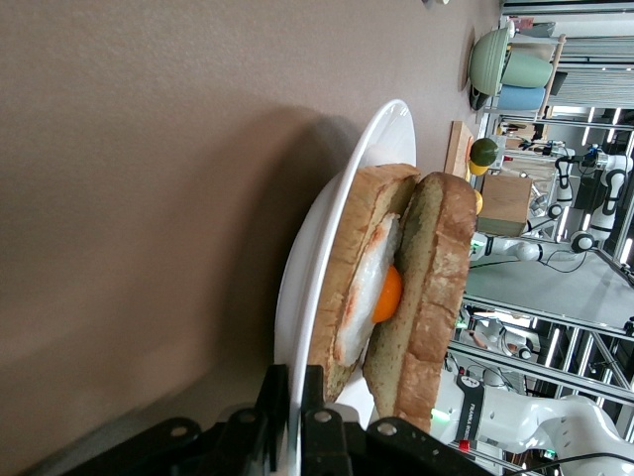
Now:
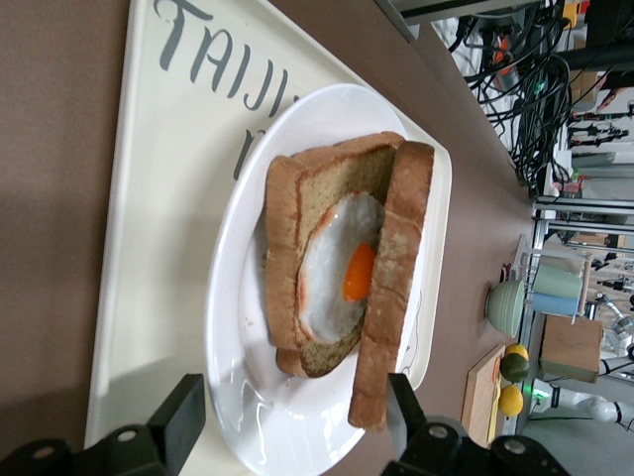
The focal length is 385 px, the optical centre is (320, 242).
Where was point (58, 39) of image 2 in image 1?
out of view
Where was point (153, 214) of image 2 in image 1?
out of view
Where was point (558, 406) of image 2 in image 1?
[491, 252]
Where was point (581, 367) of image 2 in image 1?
[511, 220]
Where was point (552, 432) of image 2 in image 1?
[484, 276]
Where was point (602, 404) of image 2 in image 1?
[528, 246]
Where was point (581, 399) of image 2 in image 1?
[510, 245]
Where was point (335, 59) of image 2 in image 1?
out of view
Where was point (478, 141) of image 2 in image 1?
out of view
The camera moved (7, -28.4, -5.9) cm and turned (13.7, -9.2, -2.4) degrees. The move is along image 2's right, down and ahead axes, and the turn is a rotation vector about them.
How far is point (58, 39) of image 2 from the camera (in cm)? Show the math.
In image 1: out of view, so can't triangulate
Depth by eye ≈ 12.2 cm
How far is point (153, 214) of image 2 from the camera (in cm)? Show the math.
In image 1: out of view, so can't triangulate
Depth by eye ≈ 15.4 cm
